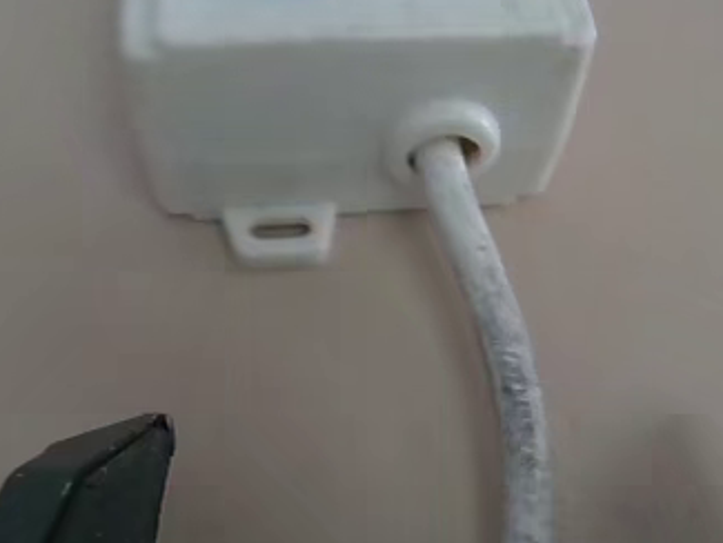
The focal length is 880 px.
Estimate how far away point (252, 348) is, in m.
0.120
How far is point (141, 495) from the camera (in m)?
0.089
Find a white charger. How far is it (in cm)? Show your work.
Location: (345, 5)
Edges: (125, 54), (590, 54)
Size in pixels = 590 − 125 = 465 px
Real size ≈ 5.6 cm
Distance from the camera = focal length × real size ÷ size in pixels = 880 × 5.6 ÷ 465 = 10.6 cm
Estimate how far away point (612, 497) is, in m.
0.106
